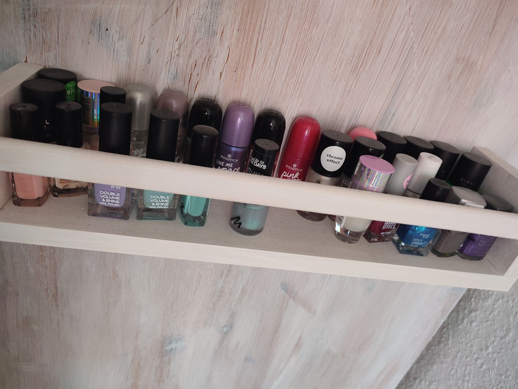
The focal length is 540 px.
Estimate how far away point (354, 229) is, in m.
0.41
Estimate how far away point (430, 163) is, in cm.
39.7
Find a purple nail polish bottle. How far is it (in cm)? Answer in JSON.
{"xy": [234, 138], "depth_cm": 37.9}
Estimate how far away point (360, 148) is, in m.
0.39
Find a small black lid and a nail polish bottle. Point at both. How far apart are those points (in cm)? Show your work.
Small black lid: pixel (115, 128), depth ≈ 34.0 cm
Nail polish bottle: pixel (115, 145), depth ≈ 34.5 cm
Offset across the image ≈ 1.0 cm
Depth offset = 34.5 − 34.0 = 0.5 cm
Straight-line distance = √(offset across the image² + depth offset²) = √(1.0² + 0.5²) = 1.1 cm
